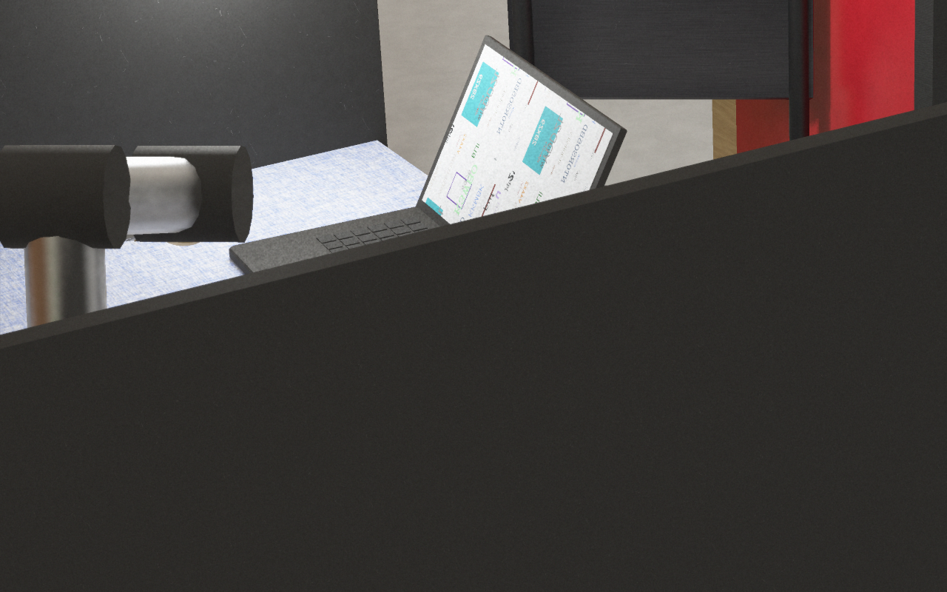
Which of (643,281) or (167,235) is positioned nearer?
(643,281)

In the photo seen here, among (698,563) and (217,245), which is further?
(217,245)

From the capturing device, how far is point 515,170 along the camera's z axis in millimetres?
2895

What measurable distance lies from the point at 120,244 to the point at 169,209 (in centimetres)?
9.4

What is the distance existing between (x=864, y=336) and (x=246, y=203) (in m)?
0.715

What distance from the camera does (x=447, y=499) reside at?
193.0 centimetres

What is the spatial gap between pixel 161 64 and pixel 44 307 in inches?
31.41

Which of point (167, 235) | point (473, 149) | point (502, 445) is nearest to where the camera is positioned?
point (502, 445)

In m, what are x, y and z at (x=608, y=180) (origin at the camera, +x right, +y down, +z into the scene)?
(0.250, -0.215, 5.326)

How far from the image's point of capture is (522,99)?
9.568 feet

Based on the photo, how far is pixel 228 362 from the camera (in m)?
1.815

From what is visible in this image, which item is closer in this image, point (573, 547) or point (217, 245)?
point (573, 547)

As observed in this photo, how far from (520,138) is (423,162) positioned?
256.4 centimetres

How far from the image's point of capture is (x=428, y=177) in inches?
119.98

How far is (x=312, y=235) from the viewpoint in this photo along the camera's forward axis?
2.997 metres

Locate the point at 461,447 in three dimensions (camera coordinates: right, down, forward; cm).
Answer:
(-0.8, 10.1, 192.0)

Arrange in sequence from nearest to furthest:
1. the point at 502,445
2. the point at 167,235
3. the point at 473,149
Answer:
the point at 502,445
the point at 167,235
the point at 473,149

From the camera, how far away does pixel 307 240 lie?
2985 millimetres

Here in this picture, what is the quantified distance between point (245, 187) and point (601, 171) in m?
0.382

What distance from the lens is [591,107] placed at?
280.1 centimetres

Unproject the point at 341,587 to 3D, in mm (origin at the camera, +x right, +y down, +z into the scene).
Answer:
(-88, 194, 1915)

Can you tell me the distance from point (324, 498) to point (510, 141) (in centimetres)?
108.1

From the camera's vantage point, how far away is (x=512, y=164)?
290.3 centimetres
